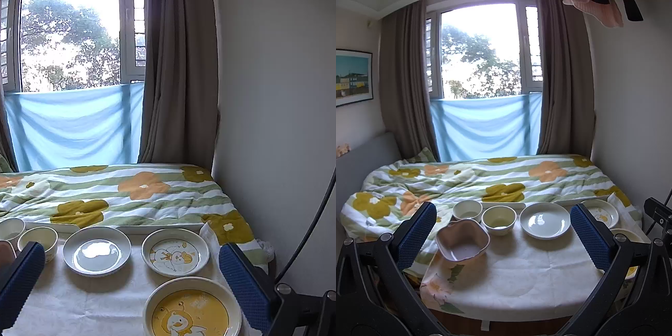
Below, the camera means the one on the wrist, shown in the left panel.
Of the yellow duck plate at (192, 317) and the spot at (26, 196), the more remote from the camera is the spot at (26, 196).
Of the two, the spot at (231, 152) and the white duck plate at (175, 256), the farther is the spot at (231, 152).
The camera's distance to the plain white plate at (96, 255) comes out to 0.481 metres.
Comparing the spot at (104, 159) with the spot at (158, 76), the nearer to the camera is the spot at (158, 76).
